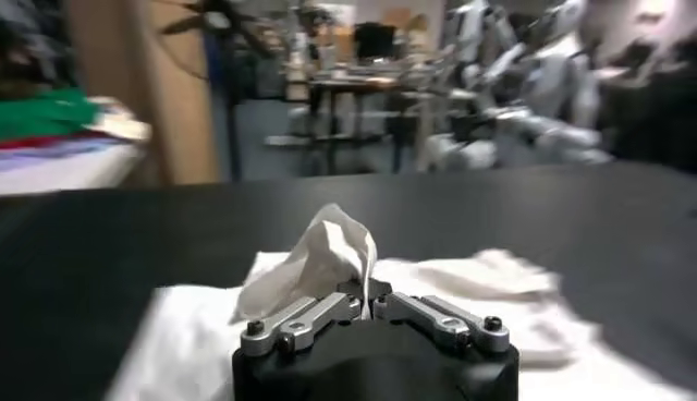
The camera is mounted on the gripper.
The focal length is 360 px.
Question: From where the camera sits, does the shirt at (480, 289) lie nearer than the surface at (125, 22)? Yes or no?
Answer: yes

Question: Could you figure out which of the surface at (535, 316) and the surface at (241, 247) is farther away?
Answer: the surface at (241, 247)

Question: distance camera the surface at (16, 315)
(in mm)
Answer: 321 millimetres

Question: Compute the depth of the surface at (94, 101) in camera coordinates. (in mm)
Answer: 859 millimetres

